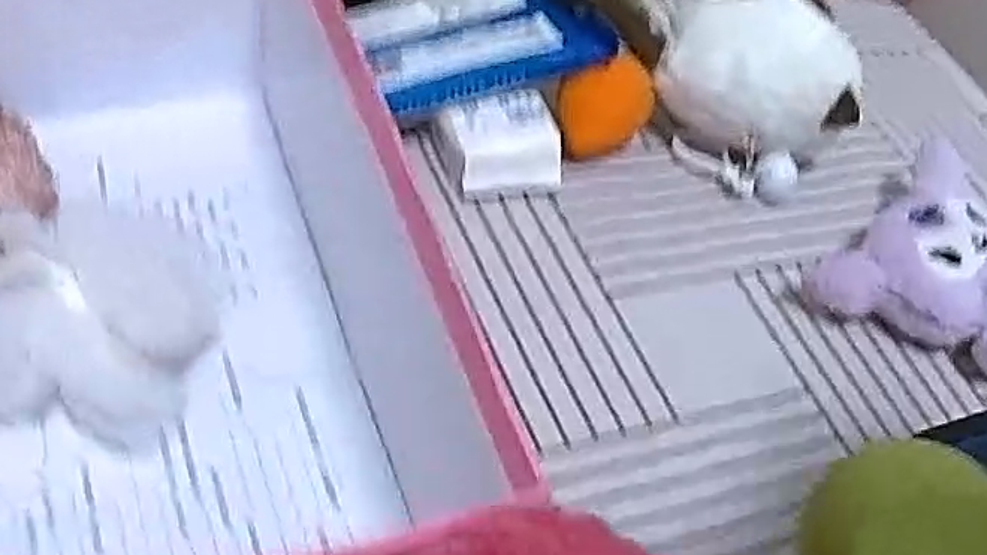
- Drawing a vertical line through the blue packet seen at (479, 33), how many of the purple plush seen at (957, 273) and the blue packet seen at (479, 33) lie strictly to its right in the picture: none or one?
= one
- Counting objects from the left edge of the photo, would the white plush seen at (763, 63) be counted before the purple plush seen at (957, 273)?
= yes
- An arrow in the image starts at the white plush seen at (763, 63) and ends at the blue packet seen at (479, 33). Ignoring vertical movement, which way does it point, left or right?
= left
